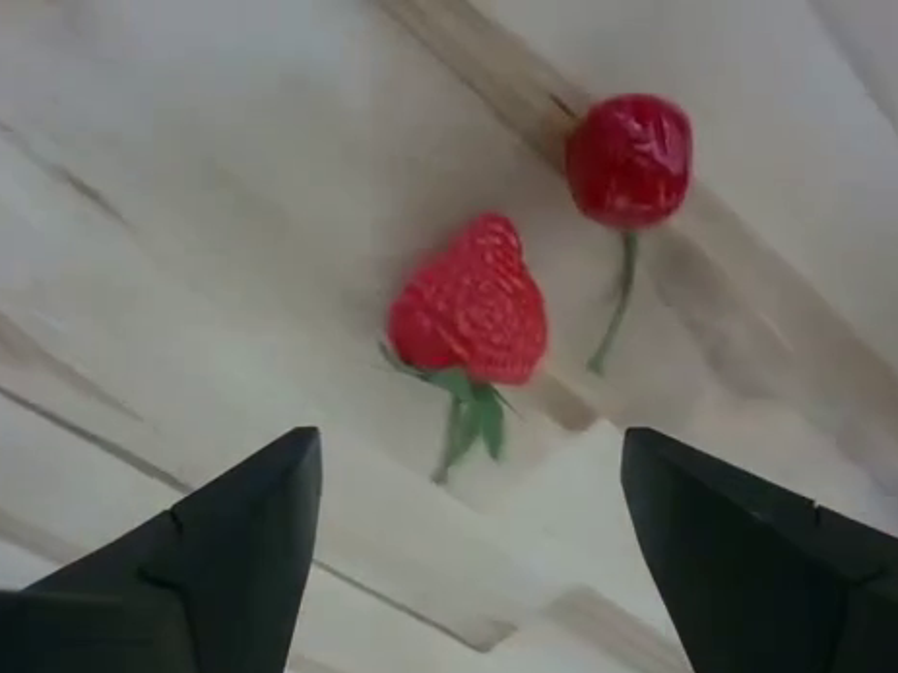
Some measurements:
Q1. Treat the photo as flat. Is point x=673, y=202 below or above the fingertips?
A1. In the photo, point x=673, y=202 is above the fingertips.

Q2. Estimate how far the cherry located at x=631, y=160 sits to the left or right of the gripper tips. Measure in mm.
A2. Just about 26 millimetres to the right.

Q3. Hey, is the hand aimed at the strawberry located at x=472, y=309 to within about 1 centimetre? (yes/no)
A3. no

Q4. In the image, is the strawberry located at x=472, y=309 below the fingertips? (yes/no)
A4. No.

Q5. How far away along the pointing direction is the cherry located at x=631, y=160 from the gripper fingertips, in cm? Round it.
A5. 2 centimetres from the fingertips.

